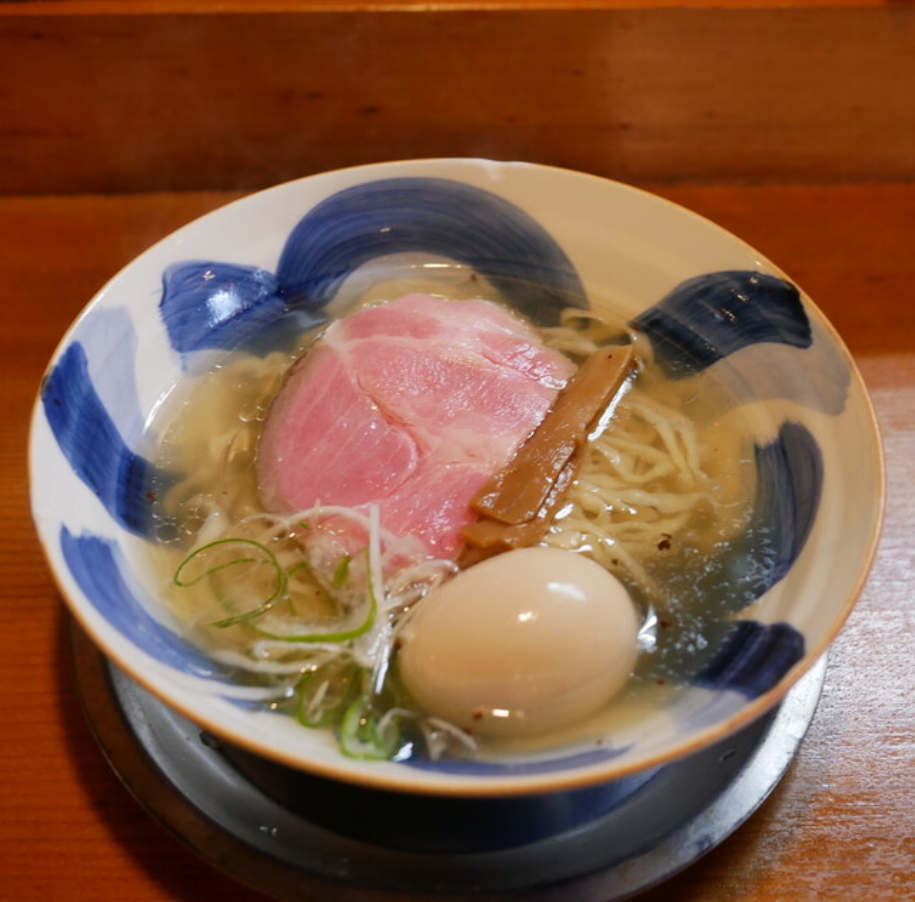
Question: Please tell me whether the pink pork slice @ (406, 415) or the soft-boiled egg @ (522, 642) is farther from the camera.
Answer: The pink pork slice, I'd say.

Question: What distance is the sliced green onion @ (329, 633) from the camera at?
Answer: Roughly 33.1 cm.

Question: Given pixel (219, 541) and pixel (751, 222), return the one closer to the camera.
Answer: Pixel (219, 541) is nearer the lens.

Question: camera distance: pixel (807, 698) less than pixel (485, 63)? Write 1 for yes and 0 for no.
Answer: 1

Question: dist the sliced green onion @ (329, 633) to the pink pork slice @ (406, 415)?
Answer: ~6.9 cm

